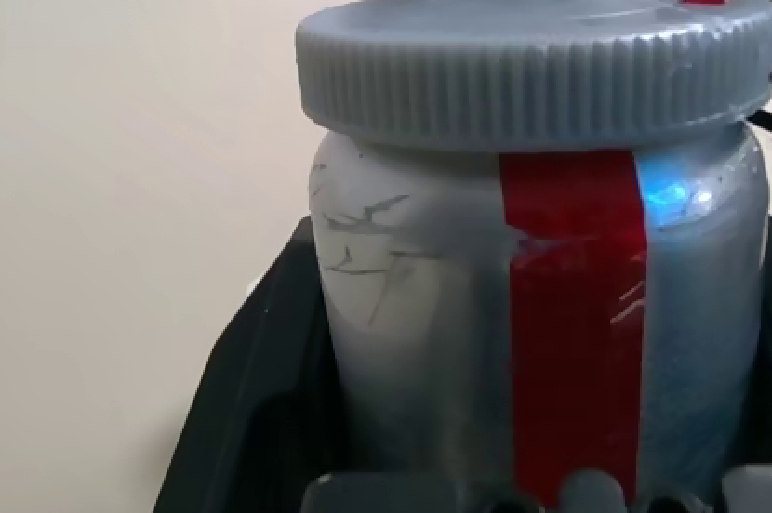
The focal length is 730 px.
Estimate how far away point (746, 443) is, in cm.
8.5
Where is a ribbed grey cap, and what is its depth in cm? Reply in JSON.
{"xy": [538, 67], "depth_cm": 6.7}
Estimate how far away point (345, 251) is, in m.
0.077
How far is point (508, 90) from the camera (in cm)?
6.7
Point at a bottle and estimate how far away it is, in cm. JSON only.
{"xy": [544, 274], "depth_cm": 6.8}
